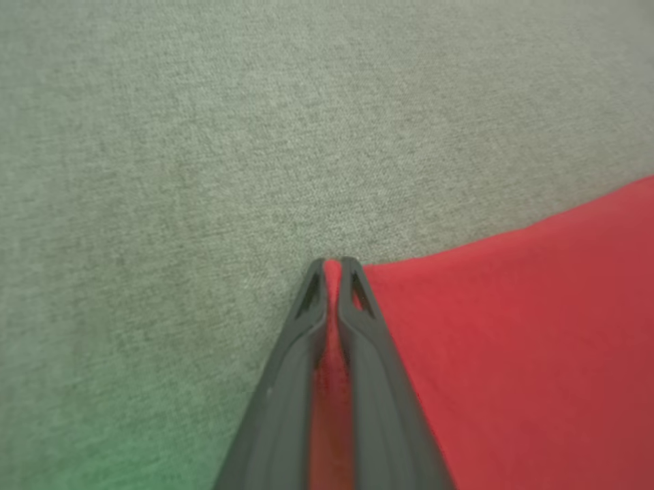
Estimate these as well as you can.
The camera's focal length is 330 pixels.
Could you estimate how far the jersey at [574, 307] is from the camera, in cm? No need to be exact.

11 cm

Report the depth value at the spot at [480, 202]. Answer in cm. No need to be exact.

12 cm

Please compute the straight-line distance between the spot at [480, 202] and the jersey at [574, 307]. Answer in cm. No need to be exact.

5 cm

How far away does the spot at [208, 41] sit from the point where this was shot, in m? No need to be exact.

0.12 m

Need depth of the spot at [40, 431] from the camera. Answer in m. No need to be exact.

0.07 m

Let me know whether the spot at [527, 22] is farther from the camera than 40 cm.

No

